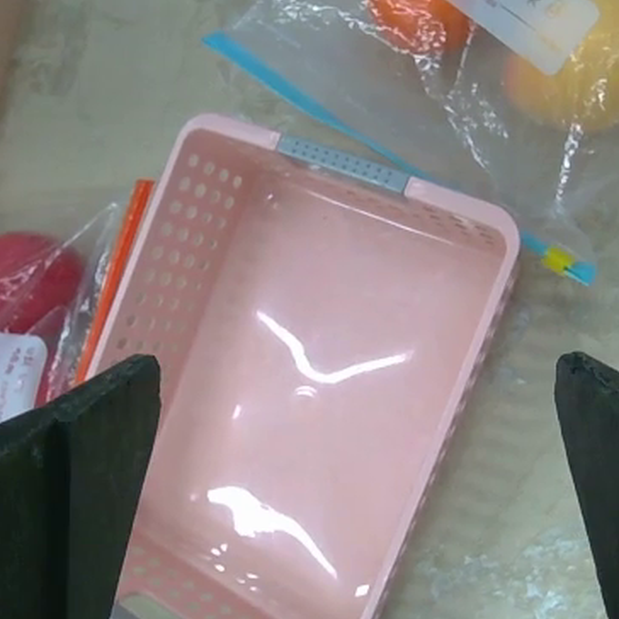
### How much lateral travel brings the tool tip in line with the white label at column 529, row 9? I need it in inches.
Approximately 3.5 inches to the right.

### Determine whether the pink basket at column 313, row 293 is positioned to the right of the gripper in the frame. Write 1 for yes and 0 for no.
0

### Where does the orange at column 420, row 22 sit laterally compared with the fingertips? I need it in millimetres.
Close to 35 millimetres to the right.

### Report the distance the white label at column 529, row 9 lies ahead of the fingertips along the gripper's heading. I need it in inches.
9.7 inches along the approach axis.

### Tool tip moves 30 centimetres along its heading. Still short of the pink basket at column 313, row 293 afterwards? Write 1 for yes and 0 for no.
0

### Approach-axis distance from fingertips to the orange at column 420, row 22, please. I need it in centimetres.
27.8 centimetres along the approach axis.

